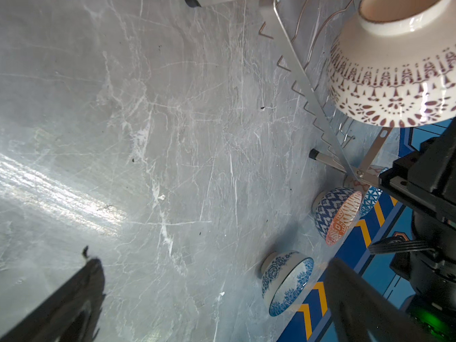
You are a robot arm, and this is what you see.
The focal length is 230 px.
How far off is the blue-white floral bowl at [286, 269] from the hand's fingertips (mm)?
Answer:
350
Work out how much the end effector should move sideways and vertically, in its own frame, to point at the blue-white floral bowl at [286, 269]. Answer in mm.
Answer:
122 right and 266 down
